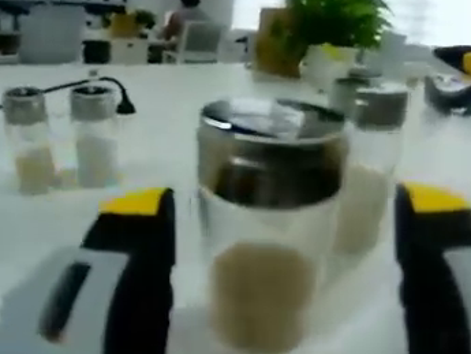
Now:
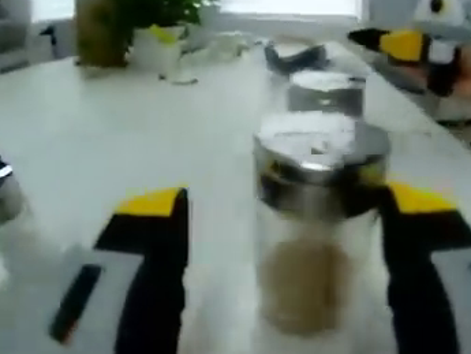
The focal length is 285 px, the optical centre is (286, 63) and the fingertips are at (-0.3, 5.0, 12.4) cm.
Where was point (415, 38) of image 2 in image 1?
out of view
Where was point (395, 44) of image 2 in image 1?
out of view
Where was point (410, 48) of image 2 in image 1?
out of view
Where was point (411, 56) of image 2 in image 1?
out of view
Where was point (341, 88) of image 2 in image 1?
[385, 92]
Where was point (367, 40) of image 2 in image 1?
[453, 58]
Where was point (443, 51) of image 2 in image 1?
out of view
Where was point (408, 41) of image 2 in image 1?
out of view
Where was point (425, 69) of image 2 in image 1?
out of view
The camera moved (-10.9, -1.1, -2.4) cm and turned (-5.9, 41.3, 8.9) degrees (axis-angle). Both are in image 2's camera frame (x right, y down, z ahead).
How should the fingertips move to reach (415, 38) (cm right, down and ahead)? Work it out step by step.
Same point in image 1: out of view, so can't triangulate
Estimated depth ≈ 26.7 cm
Right of the camera ≈ 13.1 cm
Down from the camera ≈ -2.5 cm
Offset = (right, down, depth) − fingertips = (13.1, -2.5, 26.7) − (-0.3, 5.0, 12.4) = (13.4, -7.5, 14.3) cm
Between the fingers? no
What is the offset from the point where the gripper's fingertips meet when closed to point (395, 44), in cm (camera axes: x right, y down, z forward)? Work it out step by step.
Same point in image 1: out of view, so can't triangulate
Estimated depth ≈ 27.3 cm
Right of the camera ≈ 11.0 cm
Down from the camera ≈ -1.9 cm
Offset = (right, down, depth) − fingertips = (11.0, -1.9, 27.3) − (-0.3, 5.0, 12.4) = (11.3, -6.9, 14.9) cm
Between the fingers? no
